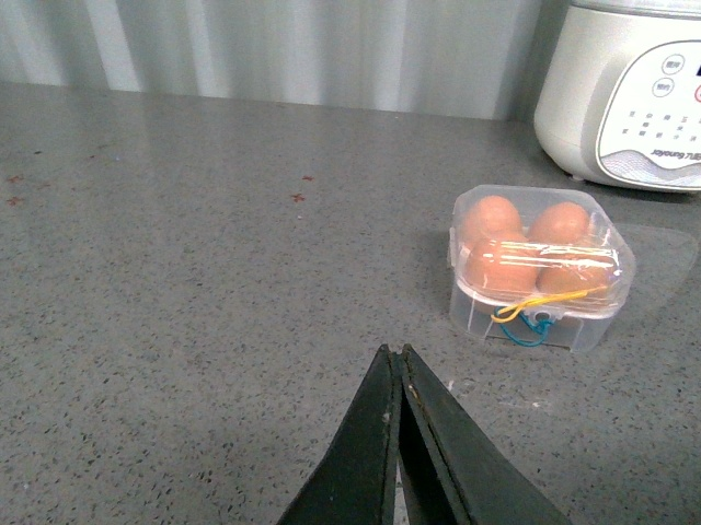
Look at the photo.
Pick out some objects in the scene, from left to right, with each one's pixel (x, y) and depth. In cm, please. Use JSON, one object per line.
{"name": "brown egg", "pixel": [490, 216], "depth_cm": 28.6}
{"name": "brown egg", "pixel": [503, 264], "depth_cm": 25.3}
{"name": "clear plastic egg container", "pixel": [531, 266], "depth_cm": 25.1}
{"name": "brown egg", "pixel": [567, 222], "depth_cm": 28.7}
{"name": "brown egg", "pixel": [581, 269], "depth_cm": 24.4}
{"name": "white rice cooker", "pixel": [619, 104], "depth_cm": 41.1}

